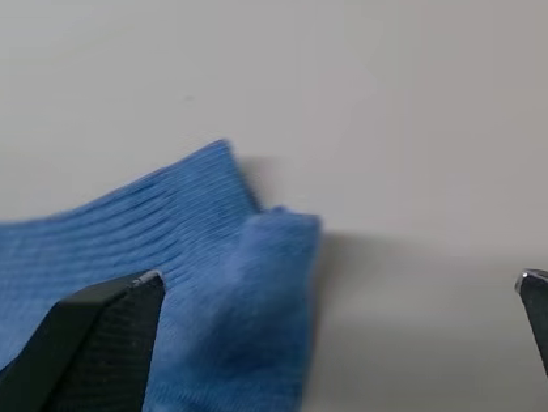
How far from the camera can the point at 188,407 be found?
113mm

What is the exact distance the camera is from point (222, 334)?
4.69 inches

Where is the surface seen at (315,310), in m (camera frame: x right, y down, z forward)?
(0.010, 0.026, 0.124)

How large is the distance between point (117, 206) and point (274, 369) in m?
0.068

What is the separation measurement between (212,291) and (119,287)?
0.039m

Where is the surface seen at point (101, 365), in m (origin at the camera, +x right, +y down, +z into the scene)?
(-0.024, 0.022, 0.070)

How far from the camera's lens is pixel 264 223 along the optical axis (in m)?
0.129

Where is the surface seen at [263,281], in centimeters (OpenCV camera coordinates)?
(-0.2, 1.8, 12.3)

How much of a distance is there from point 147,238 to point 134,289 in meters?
0.060

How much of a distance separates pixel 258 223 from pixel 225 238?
0.012m

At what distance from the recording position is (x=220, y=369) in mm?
117

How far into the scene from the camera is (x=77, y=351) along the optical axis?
0.215 ft

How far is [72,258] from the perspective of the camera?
0.488 feet

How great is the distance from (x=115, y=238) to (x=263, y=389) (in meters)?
0.062

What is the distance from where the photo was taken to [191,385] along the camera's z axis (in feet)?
0.381

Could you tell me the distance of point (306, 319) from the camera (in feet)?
0.399

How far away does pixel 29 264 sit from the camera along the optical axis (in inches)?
5.98
